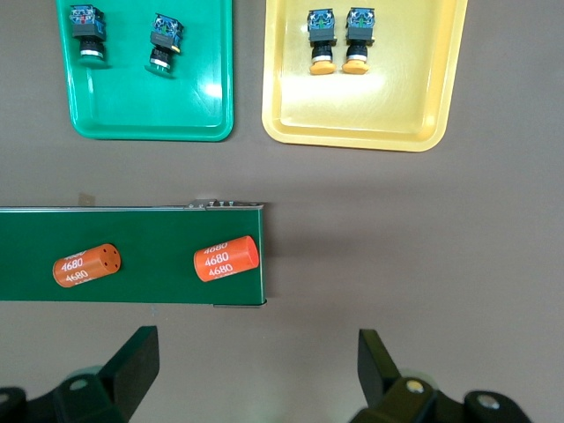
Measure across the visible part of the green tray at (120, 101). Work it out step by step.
True size ≈ 25.2 cm
Opposite edges: (64, 70), (232, 70)
Apparent size = 232 - 64 = 168 px
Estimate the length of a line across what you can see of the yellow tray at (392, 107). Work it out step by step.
True size ≈ 27.0 cm
Opposite edges: (265, 69), (454, 76)
Apparent size = √((454 - 265)² + (76 - 69)²) = 189 px
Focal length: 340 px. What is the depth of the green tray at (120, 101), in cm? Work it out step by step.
Depth = focal length × true size / apparent size = 340 × 25.2 / 168 = 51.0 cm
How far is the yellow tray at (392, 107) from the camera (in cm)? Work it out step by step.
Depth = focal length × true size / apparent size = 340 × 27.0 / 189 = 48.6 cm
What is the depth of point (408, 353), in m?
0.60
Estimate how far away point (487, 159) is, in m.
0.52
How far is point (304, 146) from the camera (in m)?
0.53
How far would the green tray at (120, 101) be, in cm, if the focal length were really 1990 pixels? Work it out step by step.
Depth = focal length × true size / apparent size = 1990 × 25.2 / 168 = 298.5 cm
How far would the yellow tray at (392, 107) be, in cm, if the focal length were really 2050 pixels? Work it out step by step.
Depth = focal length × true size / apparent size = 2050 × 27.0 / 189 = 292.9 cm
